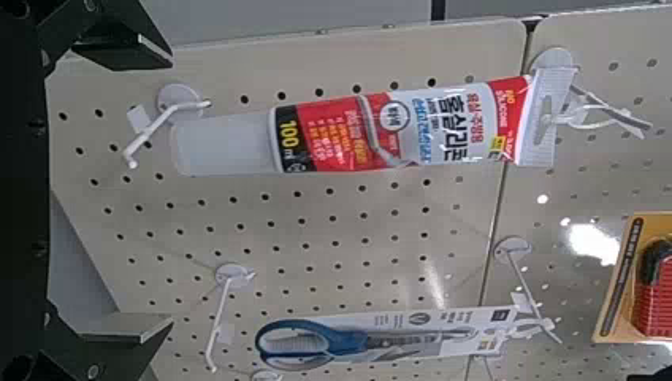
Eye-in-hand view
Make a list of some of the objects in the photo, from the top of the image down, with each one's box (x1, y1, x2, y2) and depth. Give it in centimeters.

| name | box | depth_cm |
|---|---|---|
| white pegboard | [485, 6, 672, 381] | 33.0 |
| white pegboard | [48, 19, 526, 381] | 33.6 |
| white metal pegboard hook | [531, 48, 651, 140] | 21.5 |
| red white sealant tube | [171, 71, 574, 176] | 17.4 |
| white metal pegboard hook | [122, 84, 212, 170] | 26.1 |
| white metal pegboard hook | [494, 237, 563, 344] | 34.6 |
| white metal pegboard hook | [204, 264, 255, 373] | 34.7 |
| blue handled scissors | [255, 319, 477, 371] | 27.1 |

